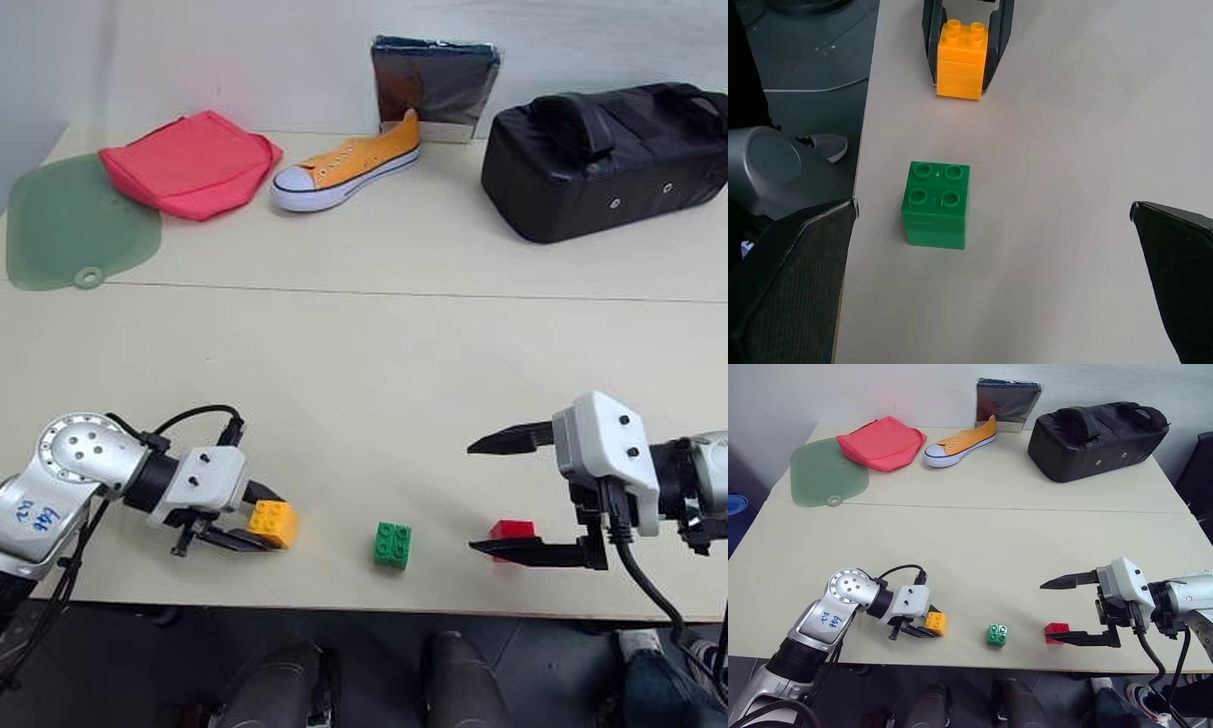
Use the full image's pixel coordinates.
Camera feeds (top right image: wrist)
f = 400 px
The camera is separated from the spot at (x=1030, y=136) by 10.4 inches.
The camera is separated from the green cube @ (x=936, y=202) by 7.3 inches.
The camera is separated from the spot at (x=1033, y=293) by 7.9 inches.
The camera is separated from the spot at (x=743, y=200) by 14.2 inches.
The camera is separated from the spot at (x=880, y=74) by 11.7 inches.
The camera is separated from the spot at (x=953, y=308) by 7.7 inches.
